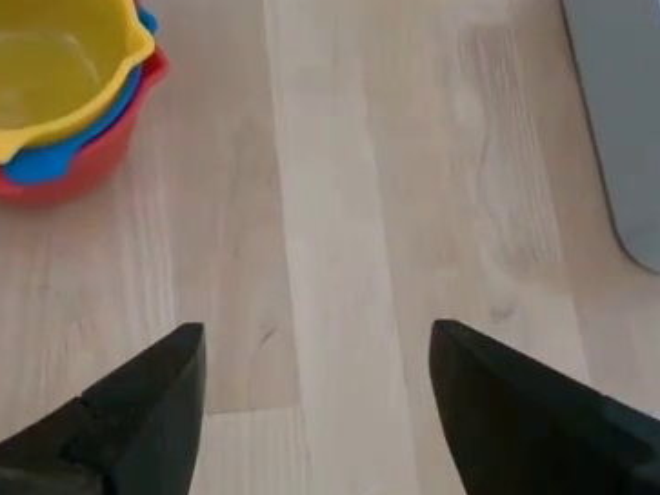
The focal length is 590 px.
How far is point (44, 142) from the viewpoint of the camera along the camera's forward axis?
16.0 cm

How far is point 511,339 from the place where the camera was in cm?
27.6

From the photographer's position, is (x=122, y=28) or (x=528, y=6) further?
(x=528, y=6)

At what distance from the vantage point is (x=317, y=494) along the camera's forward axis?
0.22 metres

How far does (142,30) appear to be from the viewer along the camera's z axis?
0.588 ft

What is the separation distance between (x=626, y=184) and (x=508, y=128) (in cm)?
6.3

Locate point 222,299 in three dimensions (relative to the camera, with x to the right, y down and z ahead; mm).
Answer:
(-43, 20, 229)

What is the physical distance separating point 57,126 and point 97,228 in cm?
6.6

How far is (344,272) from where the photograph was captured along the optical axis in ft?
0.83

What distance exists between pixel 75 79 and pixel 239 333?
0.380ft

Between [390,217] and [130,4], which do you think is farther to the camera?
[390,217]

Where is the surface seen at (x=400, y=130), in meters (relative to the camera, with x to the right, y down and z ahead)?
(0.032, -0.055, 0.283)

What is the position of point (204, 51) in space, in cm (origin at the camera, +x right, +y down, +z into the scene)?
(-5.6, -8.6, 25.4)

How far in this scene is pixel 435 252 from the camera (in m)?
0.27

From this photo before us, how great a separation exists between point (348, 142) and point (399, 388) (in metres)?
0.11

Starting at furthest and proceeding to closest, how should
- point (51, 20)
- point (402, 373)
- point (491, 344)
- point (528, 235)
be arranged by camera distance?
point (528, 235), point (402, 373), point (51, 20), point (491, 344)

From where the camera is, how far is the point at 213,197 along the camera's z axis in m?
0.24

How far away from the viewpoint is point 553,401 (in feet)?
0.25

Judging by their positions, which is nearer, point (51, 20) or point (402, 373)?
point (51, 20)

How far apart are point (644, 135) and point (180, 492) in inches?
11.15

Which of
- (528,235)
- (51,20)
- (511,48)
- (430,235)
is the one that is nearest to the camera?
(51,20)

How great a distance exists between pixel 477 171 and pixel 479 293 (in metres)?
0.06

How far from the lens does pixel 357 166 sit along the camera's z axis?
10.57 inches
